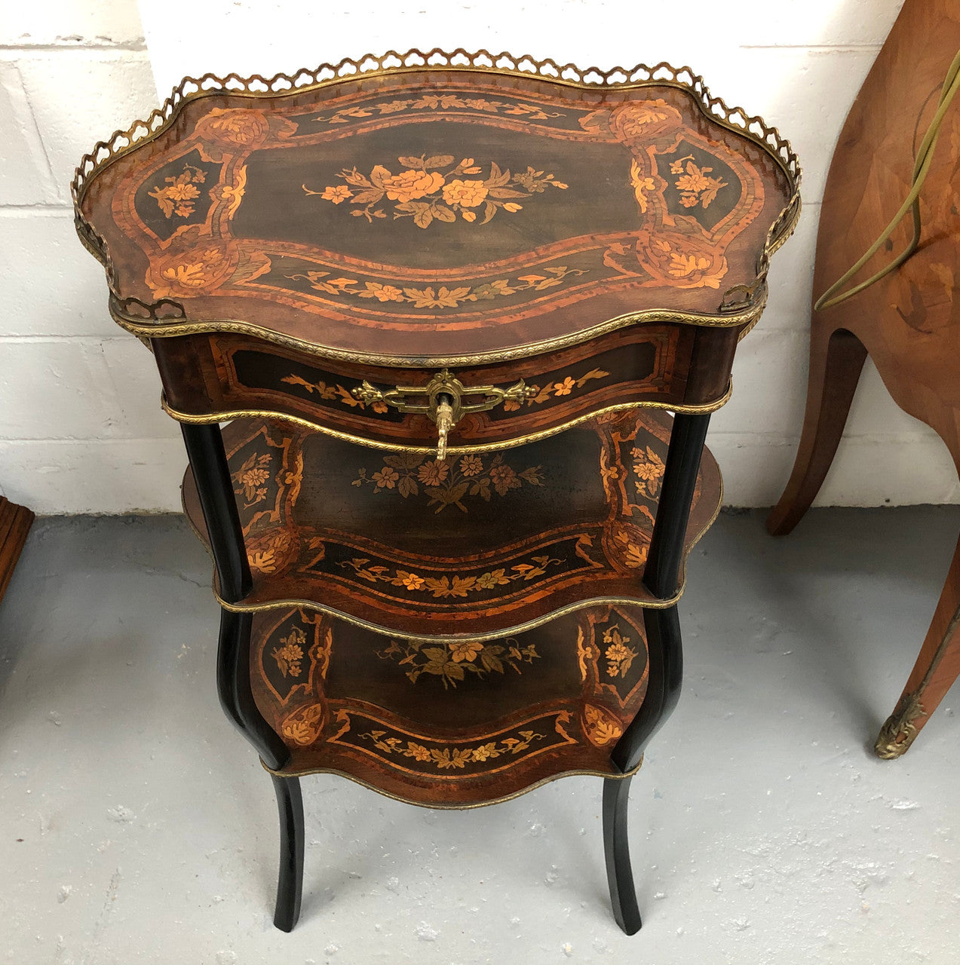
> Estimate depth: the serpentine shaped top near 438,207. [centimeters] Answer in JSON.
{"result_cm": 109.6}
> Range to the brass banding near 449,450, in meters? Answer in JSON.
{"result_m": 1.023}
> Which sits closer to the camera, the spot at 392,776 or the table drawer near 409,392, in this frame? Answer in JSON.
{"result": "table drawer near 409,392"}
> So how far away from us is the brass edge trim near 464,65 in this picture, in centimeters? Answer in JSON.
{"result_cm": 128.7}
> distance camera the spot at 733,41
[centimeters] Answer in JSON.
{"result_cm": 140.4}
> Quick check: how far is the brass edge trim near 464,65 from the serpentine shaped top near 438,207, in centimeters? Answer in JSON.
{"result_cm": 25.2}
